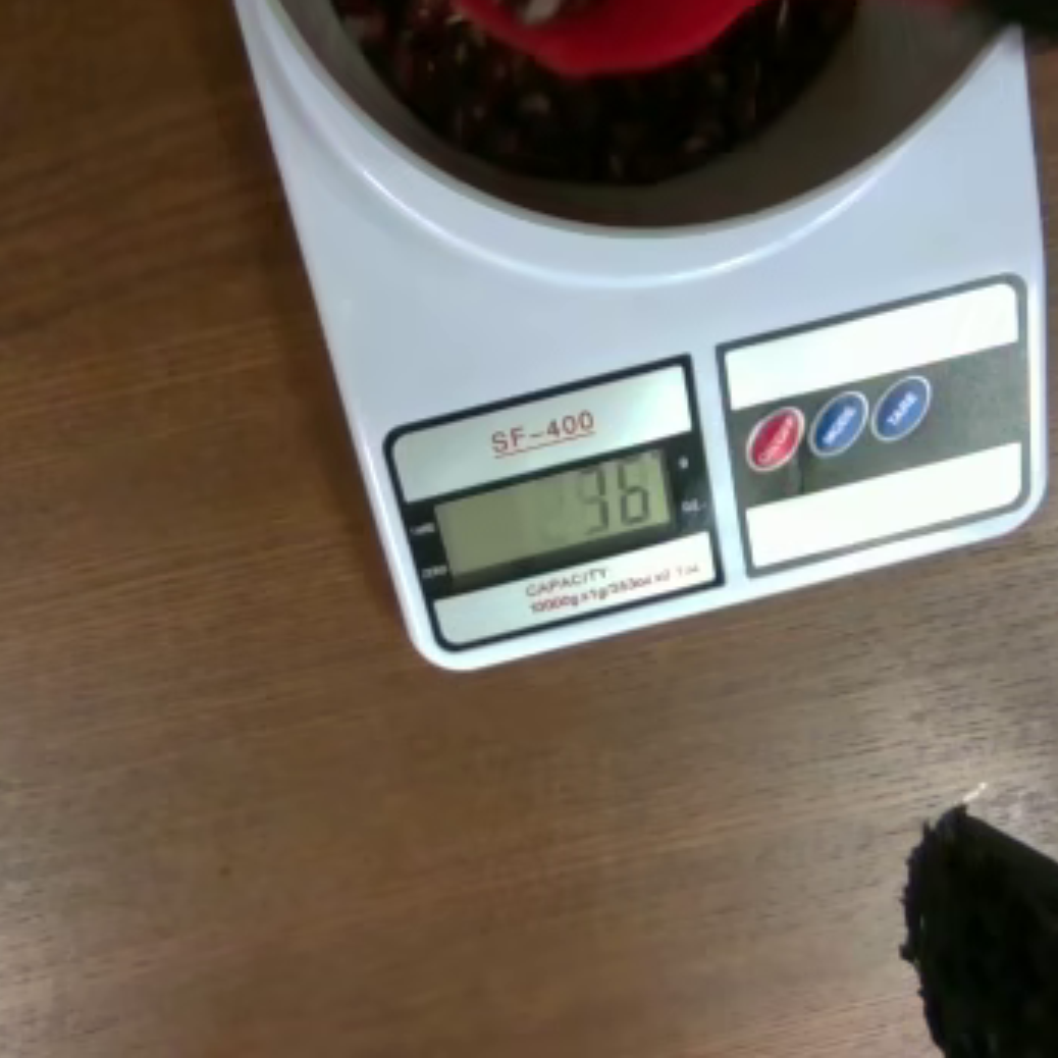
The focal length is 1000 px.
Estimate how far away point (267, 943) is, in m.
0.265
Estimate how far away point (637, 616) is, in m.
0.233
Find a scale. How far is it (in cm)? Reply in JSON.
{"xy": [689, 374], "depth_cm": 21.4}
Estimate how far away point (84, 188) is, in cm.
21.9
